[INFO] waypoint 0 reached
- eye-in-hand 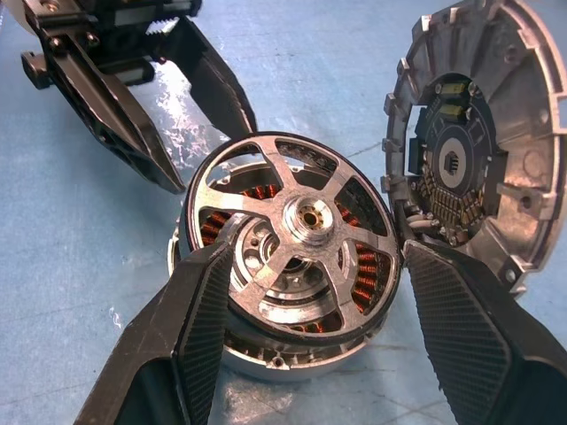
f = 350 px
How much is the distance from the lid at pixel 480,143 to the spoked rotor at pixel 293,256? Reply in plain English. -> Roughly 6.8 cm in a straight line.
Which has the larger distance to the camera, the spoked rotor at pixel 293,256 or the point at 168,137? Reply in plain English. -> The more distant is the point at 168,137.
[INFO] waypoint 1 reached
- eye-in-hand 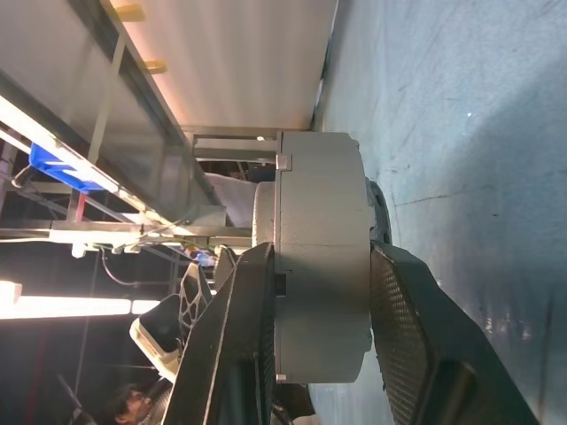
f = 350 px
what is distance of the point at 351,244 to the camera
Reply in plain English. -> The point at 351,244 sits about 9.0 cm away.
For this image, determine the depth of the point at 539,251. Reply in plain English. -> 10.4 cm from the camera.
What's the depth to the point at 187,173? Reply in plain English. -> Maybe 101.5 cm.
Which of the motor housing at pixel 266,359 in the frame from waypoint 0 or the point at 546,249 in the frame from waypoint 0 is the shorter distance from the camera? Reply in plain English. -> The point at 546,249 in the frame from waypoint 0 is nearer.
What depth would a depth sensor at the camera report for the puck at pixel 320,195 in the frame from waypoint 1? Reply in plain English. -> The puck at pixel 320,195 in the frame from waypoint 1 sits about 9.6 cm away.
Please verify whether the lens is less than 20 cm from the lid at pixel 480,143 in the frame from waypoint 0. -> Yes.
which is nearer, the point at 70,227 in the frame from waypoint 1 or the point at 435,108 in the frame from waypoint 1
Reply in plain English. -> Looks like the point at 435,108 in the frame from waypoint 1.
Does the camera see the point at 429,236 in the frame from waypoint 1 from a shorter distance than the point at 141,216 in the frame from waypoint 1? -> Yes.
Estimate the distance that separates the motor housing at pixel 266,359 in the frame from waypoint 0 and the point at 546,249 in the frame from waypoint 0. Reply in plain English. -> I'd say 8.6 cm.
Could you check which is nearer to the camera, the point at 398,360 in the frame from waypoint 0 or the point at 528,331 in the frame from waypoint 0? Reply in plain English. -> I'd say the point at 528,331 in the frame from waypoint 0.
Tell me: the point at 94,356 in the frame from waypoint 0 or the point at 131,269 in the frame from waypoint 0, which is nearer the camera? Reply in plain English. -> The point at 94,356 in the frame from waypoint 0 is the nearer one.
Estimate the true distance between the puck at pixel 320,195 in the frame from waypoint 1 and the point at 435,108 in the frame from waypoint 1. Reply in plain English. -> Roughly 12.4 cm.
